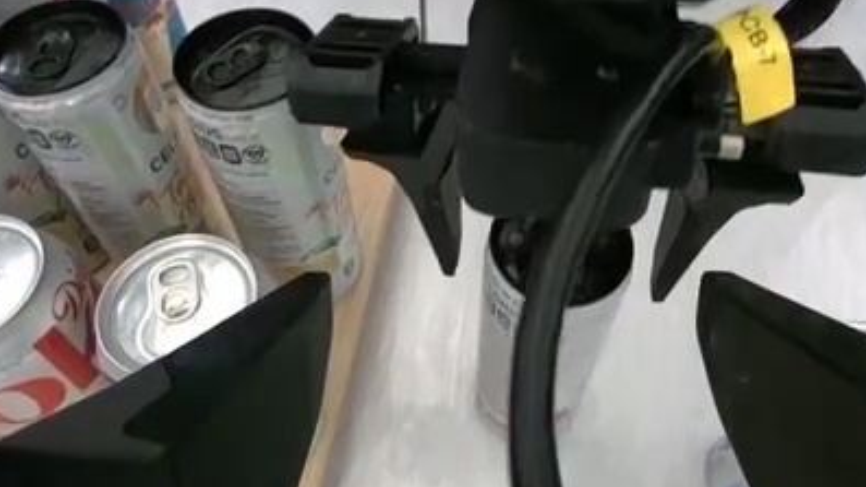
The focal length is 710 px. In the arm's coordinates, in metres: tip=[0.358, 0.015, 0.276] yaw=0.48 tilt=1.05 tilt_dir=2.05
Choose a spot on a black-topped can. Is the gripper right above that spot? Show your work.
Black-topped can: at (73, 86)
Where the gripper would land: below the image
Offset right in the image ≈ -0.147 m
Offset up in the image ≈ 0.135 m
Image right, in the arm's axes = (cos(yaw), sin(yaw)) = (cos(0.48), sin(0.48)) = (0.887, 0.462)
Image up, in the arm's axes = (-sin(yaw), cos(yaw)) = (-0.462, 0.887)
Move = offset right × image right + offset up × image up = -0.147 × (0.887, 0.462) + 0.135 × (-0.462, 0.887) = (-0.193, 0.052) m
New position = tip + move = (0.358, 0.015) + (-0.193, 0.052) = (0.165, 0.067) m
Length of the move = √((-0.193)² + 0.052²) = 0.200 m
Lined up (within 0.02 m)? 0.200 ≥ 0.02, so no
